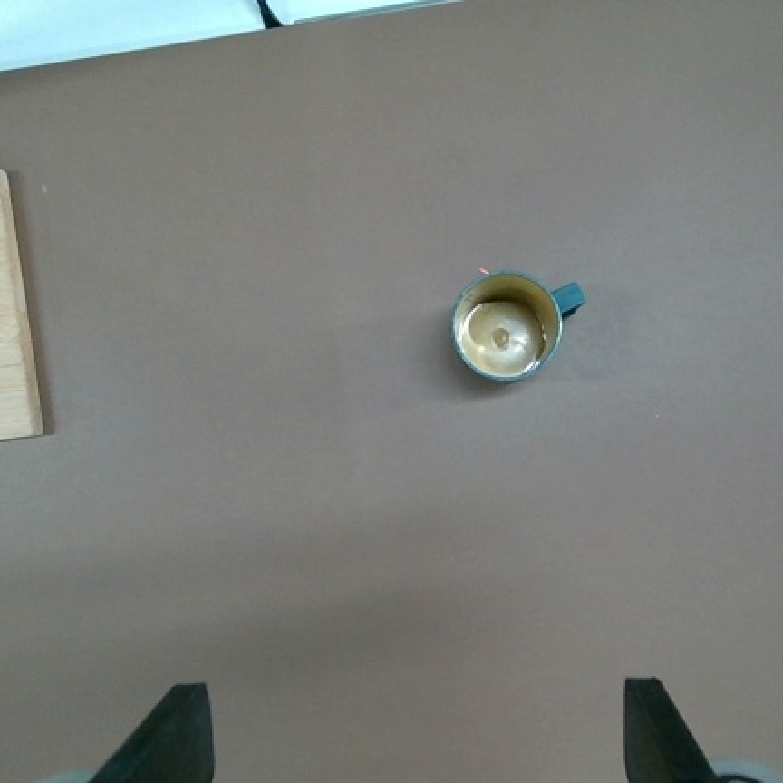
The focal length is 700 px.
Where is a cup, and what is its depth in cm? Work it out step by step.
Location: (506, 318)
Edge pixels: (479, 374), (533, 278)
Size in pixels = √((533 - 479)² + (374 - 278)²) = 110 px
True size ≈ 9.1 cm
Depth = focal length · true size / size in pixels = 700 · 9.1 / 110 = 57.9 cm
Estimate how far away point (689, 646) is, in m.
0.62
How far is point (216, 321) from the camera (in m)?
0.62
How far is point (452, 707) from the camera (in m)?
0.63
